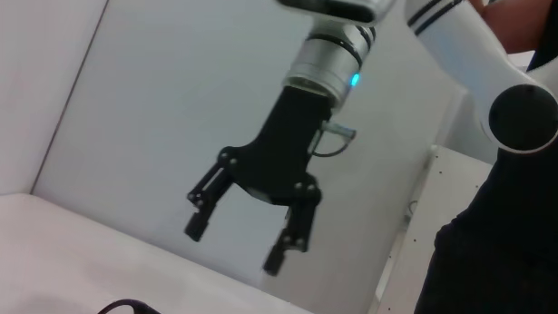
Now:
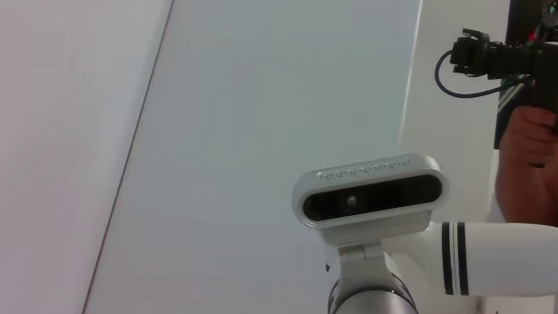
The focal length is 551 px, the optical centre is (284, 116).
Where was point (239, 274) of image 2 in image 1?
[210, 84]
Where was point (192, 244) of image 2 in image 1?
[172, 52]
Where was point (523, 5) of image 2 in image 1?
out of view
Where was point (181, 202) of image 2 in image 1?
[166, 14]
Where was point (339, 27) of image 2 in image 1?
out of view
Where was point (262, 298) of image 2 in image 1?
[226, 106]
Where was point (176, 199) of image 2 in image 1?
[162, 10]
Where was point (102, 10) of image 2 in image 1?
out of view
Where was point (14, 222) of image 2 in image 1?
out of view
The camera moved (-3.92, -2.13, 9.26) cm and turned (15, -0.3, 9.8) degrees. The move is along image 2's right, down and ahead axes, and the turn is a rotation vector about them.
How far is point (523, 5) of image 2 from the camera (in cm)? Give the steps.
In image 1: out of view, so can't triangulate
Depth ≈ 485.9 cm
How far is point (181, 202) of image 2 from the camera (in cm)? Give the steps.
In image 1: (166, 14)
Lens distortion: small
With the camera's turn undone = (166, 14) rotated by (-15, 0.3, -9.8) degrees = (167, 180)
Shift in y = 180 - 202 = -22 px
Pixels from centre = 180 - 116 = 64 px
Depth = (focal length × move down - pixels from centre × move ahead) / shift = (551 × (-2.13) - 64 × 9.26) / (-22) = (-1173.63 - 592.64) / (-22) = -1766.27 / (-22) = 80.3 cm
